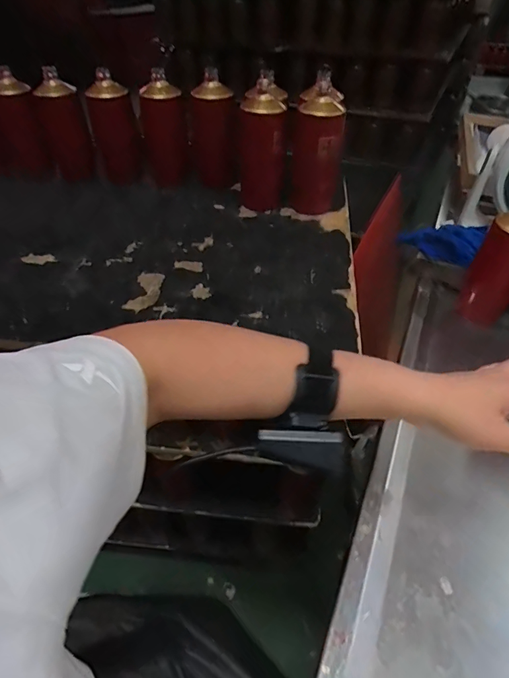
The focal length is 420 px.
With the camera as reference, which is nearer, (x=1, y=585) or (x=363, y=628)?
(x=1, y=585)

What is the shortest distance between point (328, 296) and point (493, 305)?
0.933ft

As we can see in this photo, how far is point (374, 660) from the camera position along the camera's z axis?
355 mm

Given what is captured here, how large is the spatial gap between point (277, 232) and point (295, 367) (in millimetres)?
437

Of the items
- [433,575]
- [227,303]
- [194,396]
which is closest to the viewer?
[194,396]

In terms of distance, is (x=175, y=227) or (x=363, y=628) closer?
(x=363, y=628)

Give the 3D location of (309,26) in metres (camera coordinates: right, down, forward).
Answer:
(0.195, -1.104, 1.484)

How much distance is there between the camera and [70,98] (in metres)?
0.79

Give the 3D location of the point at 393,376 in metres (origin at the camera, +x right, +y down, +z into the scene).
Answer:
(0.112, 0.031, 0.338)

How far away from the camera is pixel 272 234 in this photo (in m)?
0.71

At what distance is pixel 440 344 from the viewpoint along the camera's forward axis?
0.66m

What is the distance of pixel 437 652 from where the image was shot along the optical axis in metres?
0.36

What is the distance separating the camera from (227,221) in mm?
748

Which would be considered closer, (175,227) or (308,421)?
(308,421)

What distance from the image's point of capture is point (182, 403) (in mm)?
315

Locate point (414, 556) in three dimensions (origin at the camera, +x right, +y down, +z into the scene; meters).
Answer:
(0.161, 0.219, 0.420)

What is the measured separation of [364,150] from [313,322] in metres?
1.29

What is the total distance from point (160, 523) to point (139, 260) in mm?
560

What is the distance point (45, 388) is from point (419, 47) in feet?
5.68

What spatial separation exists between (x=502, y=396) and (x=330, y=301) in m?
0.27

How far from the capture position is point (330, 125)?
2.195ft

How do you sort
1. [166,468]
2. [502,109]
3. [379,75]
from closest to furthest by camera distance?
[166,468] → [502,109] → [379,75]

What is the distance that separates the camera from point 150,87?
757mm
